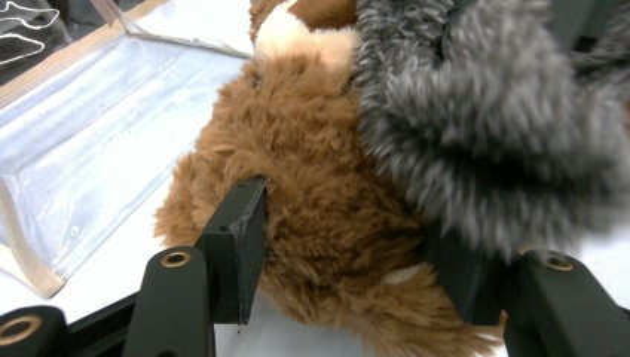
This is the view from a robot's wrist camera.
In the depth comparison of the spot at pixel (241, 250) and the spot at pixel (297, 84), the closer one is the spot at pixel (241, 250).
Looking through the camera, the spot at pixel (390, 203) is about 8.4 centimetres away.
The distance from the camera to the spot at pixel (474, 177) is 7.5 centimetres.
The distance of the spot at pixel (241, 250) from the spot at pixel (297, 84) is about 4.8 centimetres.
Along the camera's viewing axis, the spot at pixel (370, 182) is 8.4 centimetres out.
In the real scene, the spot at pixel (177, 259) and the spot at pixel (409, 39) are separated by 7.8 centimetres, point to point.
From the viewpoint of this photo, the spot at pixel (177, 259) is 6.6 centimetres away.
